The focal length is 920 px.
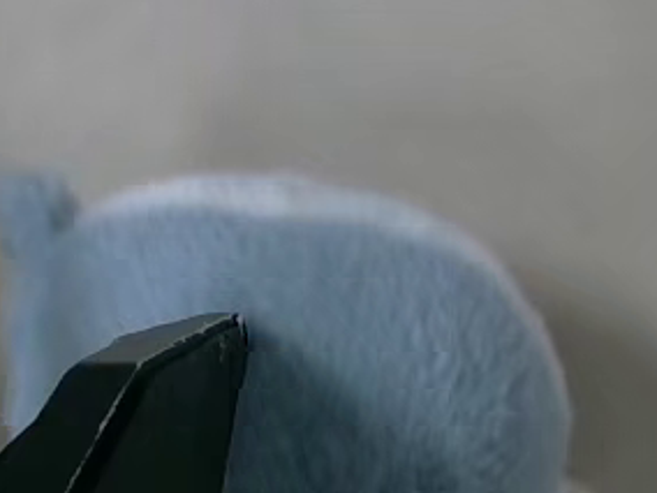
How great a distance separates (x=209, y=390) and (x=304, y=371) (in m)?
0.012

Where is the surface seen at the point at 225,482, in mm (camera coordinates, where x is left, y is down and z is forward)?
(11, 25, 99)

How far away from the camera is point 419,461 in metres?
0.094

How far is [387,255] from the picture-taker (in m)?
0.097

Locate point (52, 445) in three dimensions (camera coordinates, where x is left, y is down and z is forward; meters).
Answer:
(0.020, 0.015, 0.071)

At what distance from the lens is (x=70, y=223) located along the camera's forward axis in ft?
0.489

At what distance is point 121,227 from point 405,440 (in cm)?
4.3

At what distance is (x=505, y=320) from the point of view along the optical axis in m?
0.096

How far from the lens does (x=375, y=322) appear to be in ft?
0.315

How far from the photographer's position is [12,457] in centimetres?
7.1

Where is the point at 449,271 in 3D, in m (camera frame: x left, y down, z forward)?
(-0.013, 0.003, 0.096)

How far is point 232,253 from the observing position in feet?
0.338

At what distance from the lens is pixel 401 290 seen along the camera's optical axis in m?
0.096

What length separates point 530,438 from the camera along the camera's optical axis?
0.319ft
